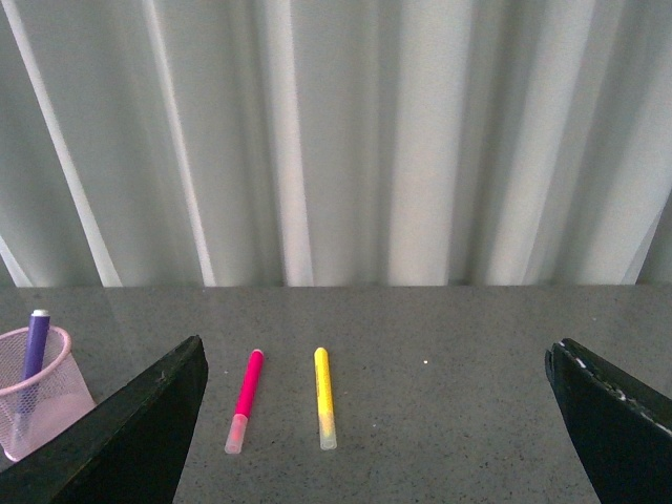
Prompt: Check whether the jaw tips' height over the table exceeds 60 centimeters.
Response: no

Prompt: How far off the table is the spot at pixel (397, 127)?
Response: 24.0 centimeters

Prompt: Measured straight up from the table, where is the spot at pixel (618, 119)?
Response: 24.3 centimeters

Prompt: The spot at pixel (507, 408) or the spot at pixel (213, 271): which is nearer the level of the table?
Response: the spot at pixel (507, 408)

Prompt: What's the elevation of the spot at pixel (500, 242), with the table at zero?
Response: 6.8 centimeters

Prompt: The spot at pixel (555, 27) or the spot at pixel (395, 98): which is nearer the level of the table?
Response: the spot at pixel (395, 98)

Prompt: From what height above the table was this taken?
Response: 35.3 centimeters

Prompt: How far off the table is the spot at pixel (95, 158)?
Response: 20.9 centimeters

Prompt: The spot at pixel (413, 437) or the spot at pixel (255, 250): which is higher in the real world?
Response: the spot at pixel (255, 250)

